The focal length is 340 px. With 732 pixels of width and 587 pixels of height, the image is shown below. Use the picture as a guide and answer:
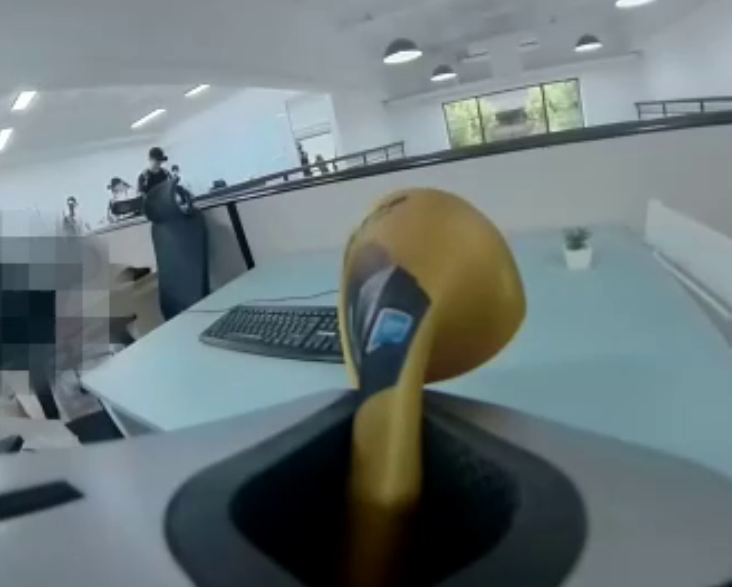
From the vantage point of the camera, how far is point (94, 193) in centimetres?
517.3

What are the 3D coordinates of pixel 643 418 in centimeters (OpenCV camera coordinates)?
(30.7, 15.8, 31.3)

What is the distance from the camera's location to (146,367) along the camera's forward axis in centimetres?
68.2

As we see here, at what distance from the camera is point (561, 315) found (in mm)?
529

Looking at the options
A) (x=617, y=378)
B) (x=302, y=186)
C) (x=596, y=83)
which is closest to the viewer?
(x=617, y=378)

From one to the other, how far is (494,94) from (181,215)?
6.338 metres

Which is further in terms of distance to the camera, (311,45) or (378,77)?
(378,77)

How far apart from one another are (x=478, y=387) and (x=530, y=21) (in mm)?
7047

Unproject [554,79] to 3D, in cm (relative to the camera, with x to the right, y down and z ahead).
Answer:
(358.4, -390.8, 488.7)

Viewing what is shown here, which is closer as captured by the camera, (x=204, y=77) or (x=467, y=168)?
(x=467, y=168)

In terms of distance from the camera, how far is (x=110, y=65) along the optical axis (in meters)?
2.045

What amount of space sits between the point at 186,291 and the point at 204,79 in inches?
116.50

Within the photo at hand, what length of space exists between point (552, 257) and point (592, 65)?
6678mm

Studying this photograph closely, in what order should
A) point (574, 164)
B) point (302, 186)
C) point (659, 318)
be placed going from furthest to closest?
1. point (302, 186)
2. point (574, 164)
3. point (659, 318)

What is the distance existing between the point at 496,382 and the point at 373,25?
6118 millimetres

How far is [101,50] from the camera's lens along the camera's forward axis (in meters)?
1.922

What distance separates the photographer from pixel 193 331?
80.3 cm

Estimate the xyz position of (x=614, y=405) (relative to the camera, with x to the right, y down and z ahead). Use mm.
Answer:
(291, 147, 346)

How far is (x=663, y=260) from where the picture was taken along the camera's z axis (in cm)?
56.7

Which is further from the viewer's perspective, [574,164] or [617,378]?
[574,164]

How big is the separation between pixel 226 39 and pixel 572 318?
432.5 cm

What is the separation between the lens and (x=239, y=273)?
141.5 cm

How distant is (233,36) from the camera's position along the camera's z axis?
3062 mm
